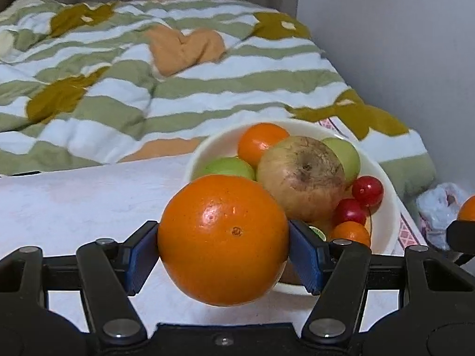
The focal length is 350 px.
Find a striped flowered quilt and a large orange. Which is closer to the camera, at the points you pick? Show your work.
Striped flowered quilt: pixel (45, 85), depth ≈ 73.8 cm
Large orange: pixel (221, 231), depth ≈ 12.2 cm
Compare the depths: 12.2 < 73.8
Closer to the camera: large orange
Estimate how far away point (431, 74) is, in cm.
73.8
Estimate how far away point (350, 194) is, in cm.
31.9
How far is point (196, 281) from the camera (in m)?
0.12
